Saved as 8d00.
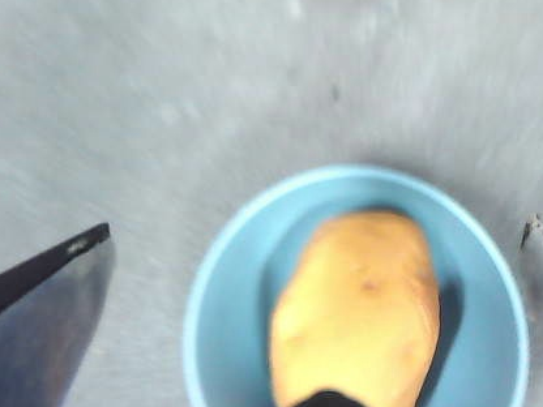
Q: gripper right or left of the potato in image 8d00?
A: Left.
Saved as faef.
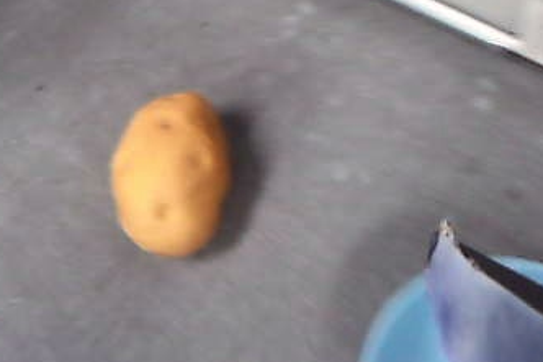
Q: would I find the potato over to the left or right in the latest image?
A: Left.
